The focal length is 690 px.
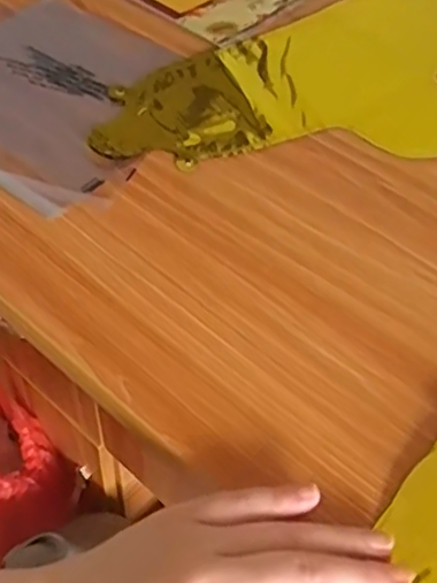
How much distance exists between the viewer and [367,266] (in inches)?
16.61

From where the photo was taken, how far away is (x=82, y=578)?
0.293m

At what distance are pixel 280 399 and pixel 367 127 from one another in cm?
24.1

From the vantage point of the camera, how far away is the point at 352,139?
1.629ft

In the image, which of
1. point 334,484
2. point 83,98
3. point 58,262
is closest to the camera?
point 334,484

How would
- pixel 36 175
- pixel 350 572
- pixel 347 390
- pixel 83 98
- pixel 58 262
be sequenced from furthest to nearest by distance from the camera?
pixel 83 98 → pixel 36 175 → pixel 58 262 → pixel 347 390 → pixel 350 572

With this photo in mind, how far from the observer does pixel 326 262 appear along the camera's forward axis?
420mm

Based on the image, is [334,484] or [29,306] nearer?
[334,484]

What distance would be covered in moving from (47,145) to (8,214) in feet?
0.222

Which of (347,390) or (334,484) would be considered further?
(347,390)

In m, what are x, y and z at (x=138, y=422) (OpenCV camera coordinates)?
(-0.041, 0.067, 0.346)

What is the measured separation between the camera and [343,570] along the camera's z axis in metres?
0.284

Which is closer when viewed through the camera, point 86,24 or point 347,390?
point 347,390

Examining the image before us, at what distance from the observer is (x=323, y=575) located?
27.9 cm

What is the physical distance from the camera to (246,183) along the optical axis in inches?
18.04

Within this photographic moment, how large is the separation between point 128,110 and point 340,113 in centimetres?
15.8

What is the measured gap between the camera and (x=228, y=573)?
0.903ft

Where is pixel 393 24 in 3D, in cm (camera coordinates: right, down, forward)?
(14.8, -22.6, 59.3)

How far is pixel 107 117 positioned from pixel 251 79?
11.8 centimetres

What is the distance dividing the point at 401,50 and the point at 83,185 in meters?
0.294

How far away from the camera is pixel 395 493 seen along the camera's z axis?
327mm

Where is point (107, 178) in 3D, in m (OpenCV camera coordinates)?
(-0.074, -0.075, 0.457)

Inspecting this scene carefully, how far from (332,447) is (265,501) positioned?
5.5 cm
